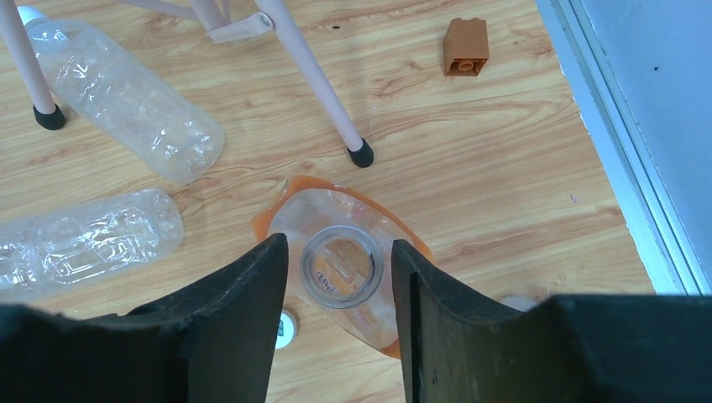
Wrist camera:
<question>Counting pixel rows from the top of the image, which of the white cap at (290, 335) or the bottle at (117, 94) has the lower row index? Answer in JSON.</question>
<answer>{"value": "the bottle"}</answer>
<question>When the gripper slides sideways to push the bottle at (117, 94), which side of the gripper trails, left or right, from the camera's view? Answer in JSON.</question>
<answer>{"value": "right"}</answer>
<question>In a swap of the white cap at (290, 335) and the bottle at (117, 94), is the white cap at (290, 335)'s trip across the image toward the left or right? Answer in JSON.</question>
<answer>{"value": "left"}</answer>
<question>From the camera's view, which way, right or left, would the white cap at (290, 335) need to slide to meet the gripper? Answer in JSON.</question>
<answer>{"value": "right"}</answer>
